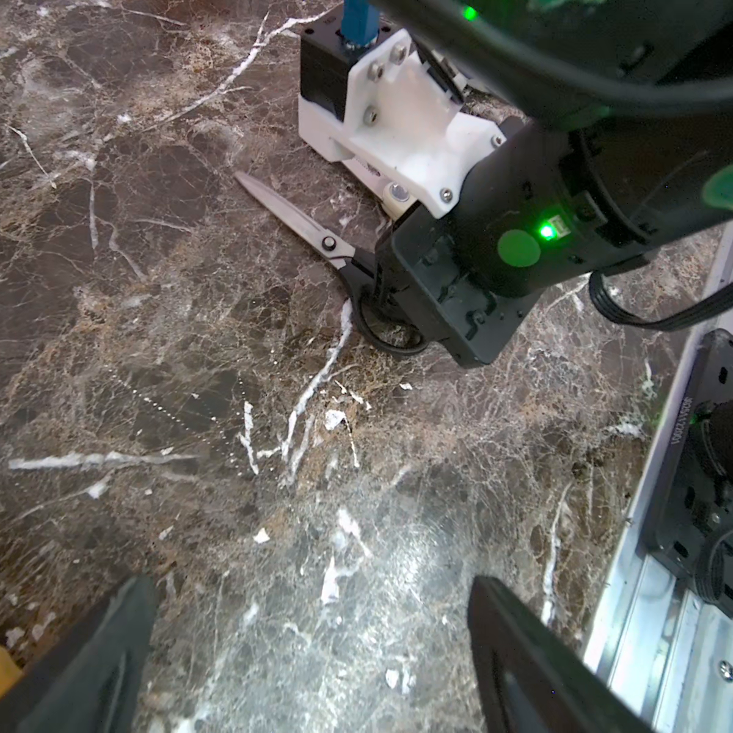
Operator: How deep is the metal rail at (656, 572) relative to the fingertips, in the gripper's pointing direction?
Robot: 4.3 in
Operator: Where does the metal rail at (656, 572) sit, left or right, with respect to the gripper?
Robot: right
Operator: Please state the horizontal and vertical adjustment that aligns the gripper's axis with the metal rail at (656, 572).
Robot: right: 8.4 in, down: 5.3 in
